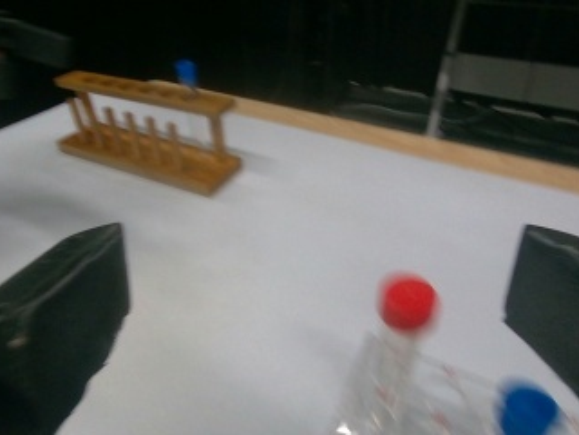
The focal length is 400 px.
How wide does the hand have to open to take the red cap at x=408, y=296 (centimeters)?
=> 1.9 cm
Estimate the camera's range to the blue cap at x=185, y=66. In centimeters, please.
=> 39.0 cm
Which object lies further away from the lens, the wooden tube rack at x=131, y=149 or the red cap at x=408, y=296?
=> The wooden tube rack
